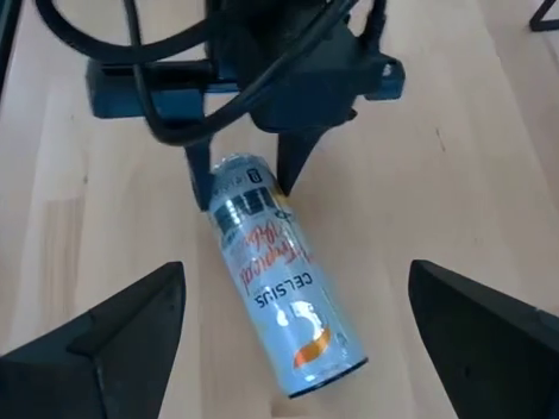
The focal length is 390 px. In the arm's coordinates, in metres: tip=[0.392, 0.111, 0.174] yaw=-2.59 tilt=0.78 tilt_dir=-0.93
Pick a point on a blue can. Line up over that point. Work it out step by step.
Blue can: at (313, 346)
Going straight down, the gripper lands at: (298, 328)
Gap right in the picture ≈ 0.008 m
Gap up in the picture ≈ -0.011 m
Picture right, in the arm's axes = (cos(yaw), sin(yaw)) = (cos(-2.59), sin(-2.59)) = (-0.852, -0.524)
Picture up, in the arm's axes = (-sin(yaw), cos(yaw)) = (0.524, -0.852)
Move = gap right × picture right + gap up × picture up = 0.008 × (-0.852, -0.524) + (-0.011) × (0.524, -0.852) = (-0.013, 0.005) m
New position = tip + move = (0.392, 0.111) + (-0.013, 0.005) = (0.379, 0.116) m
Length of the move = √((-0.013)² + 0.005²) = 0.014 m
Already lined up (within 0.02 m)? 0.014 < 0.02, so yes
